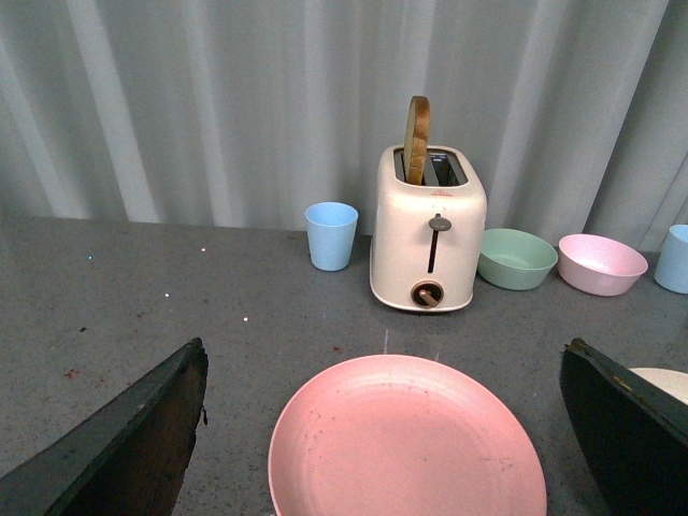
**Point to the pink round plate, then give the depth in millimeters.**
column 407, row 441, 397 millimetres

